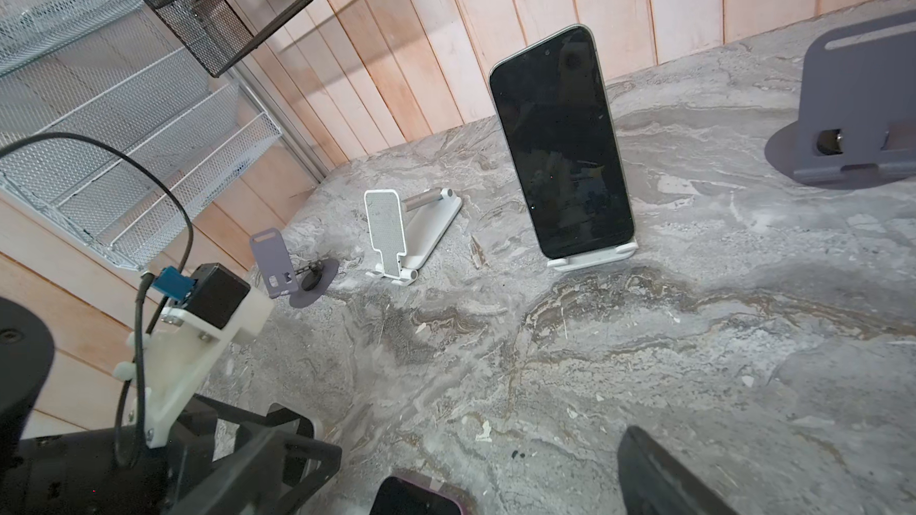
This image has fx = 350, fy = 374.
- Relative to my fingertips, how far to the side is the small white plastic phone stand at <385, 213>? Use a full sentence.
- Taken left-right from the claw, the small white plastic phone stand at <385, 213> is located 7 centimetres left.
